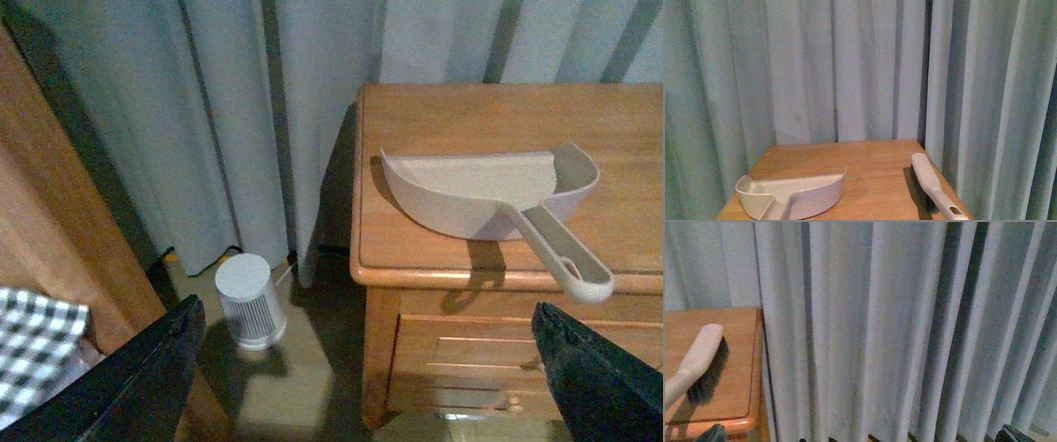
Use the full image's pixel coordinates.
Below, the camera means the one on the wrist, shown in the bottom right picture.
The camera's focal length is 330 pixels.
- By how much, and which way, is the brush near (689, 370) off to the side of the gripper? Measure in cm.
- The side offset from the fingertips to the brush near (689, 370) works out to 18.1 cm to the left.
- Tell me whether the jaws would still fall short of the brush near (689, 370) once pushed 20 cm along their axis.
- Yes
